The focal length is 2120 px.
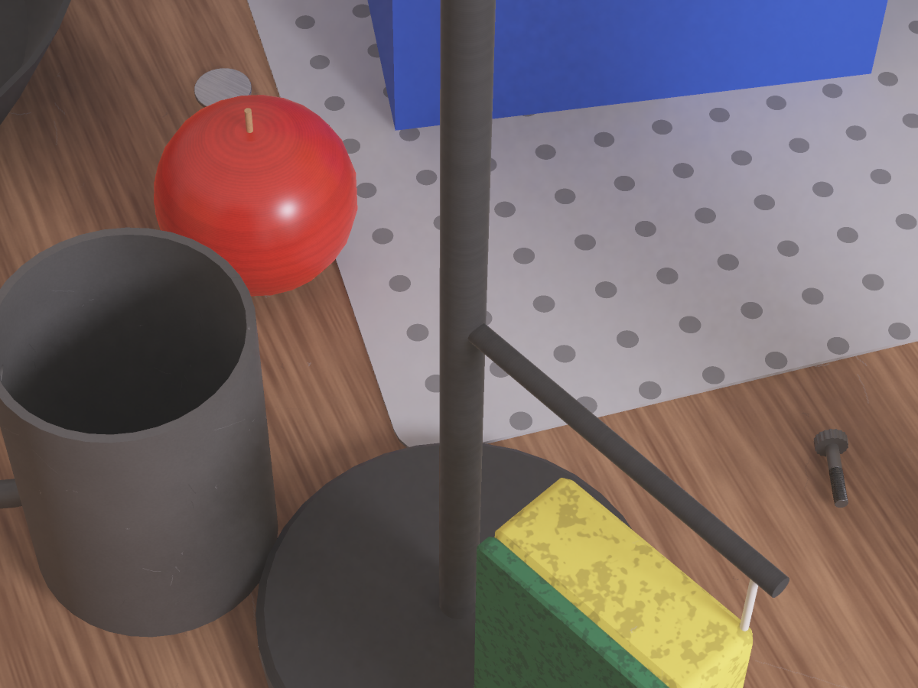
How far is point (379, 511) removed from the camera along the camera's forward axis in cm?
73.1

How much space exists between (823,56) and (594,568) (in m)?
0.362

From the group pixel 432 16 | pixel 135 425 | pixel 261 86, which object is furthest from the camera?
pixel 261 86

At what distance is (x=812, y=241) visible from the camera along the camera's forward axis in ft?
2.705

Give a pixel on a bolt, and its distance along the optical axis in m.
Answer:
[832, 450], 0.755 m

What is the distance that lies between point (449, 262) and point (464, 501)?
0.367ft

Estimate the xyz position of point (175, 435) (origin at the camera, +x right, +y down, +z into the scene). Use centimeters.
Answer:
(-8.4, 2.7, 63.2)

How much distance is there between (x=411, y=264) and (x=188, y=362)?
123mm

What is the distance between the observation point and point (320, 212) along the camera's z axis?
76.4 cm

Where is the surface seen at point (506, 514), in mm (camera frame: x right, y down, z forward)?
(16, 59, 731)

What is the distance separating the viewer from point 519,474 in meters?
0.741

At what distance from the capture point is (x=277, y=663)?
0.694 meters

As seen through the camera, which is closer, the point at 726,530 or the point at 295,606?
the point at 726,530

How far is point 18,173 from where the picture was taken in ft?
2.773

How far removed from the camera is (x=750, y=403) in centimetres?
77.8

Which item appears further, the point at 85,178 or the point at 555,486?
the point at 85,178

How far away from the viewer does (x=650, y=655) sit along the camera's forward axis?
1.827ft

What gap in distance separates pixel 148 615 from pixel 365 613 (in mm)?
72
